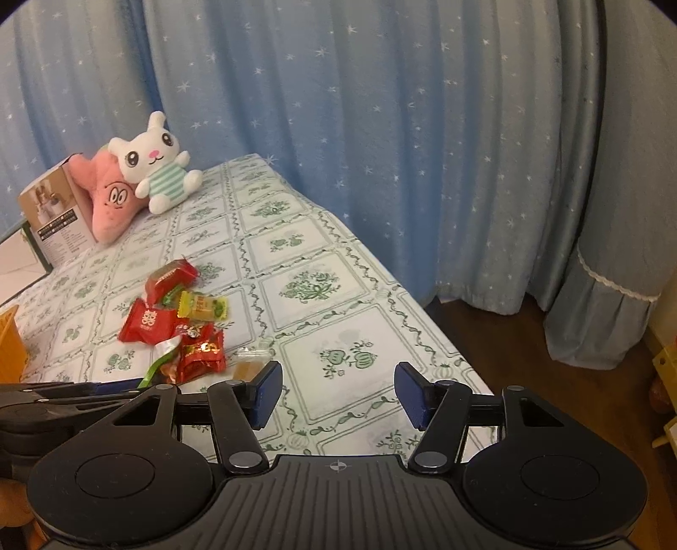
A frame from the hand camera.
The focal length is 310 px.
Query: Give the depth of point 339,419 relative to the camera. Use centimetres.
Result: Approximately 18.8 centimetres
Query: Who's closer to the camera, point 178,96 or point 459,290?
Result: Point 178,96
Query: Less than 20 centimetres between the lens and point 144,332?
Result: Nope
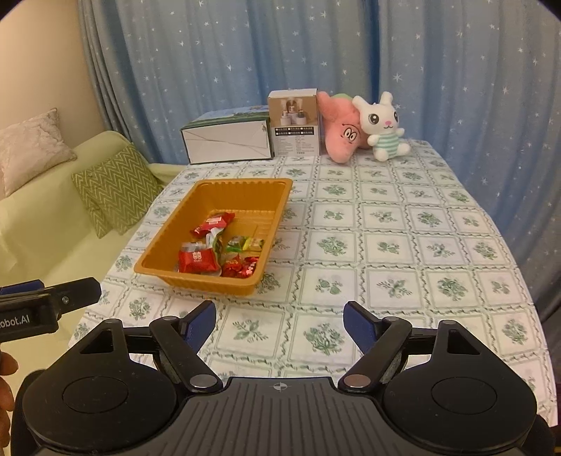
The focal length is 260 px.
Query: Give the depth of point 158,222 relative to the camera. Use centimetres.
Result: Approximately 57.3 centimetres
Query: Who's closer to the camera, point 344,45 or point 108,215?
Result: Point 344,45
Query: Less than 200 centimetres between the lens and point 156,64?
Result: Yep
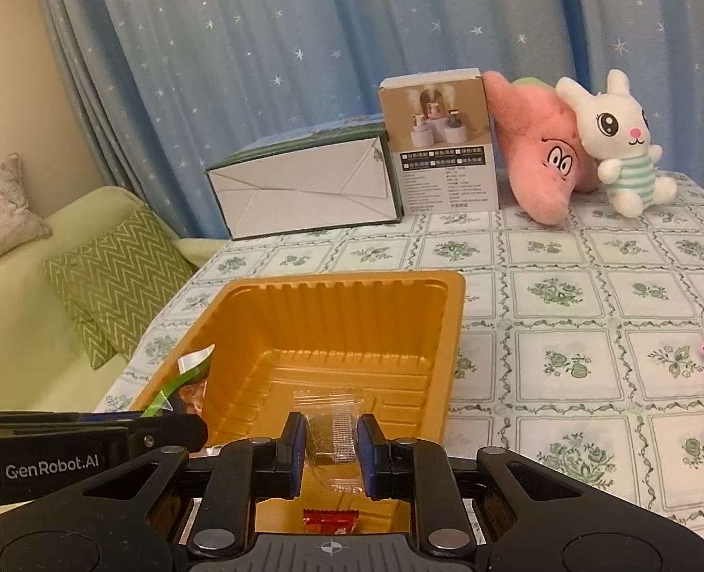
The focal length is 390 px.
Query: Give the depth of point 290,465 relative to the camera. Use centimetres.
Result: Approximately 8.9 centimetres
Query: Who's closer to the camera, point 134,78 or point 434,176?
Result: Point 434,176
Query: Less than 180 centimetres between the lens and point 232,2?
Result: Yep
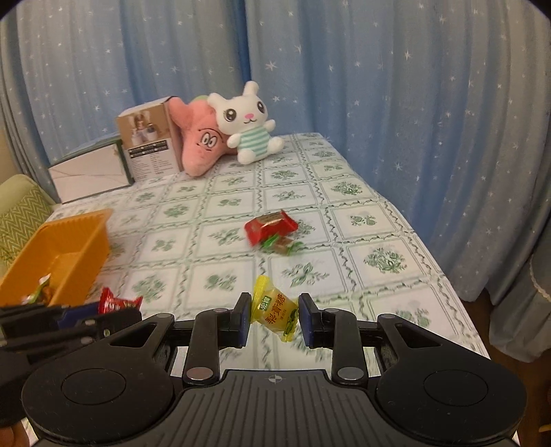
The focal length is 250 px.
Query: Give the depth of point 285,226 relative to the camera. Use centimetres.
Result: Approximately 34.6 centimetres
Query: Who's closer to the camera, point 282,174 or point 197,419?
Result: Point 197,419
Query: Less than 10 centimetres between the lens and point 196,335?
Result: Yep
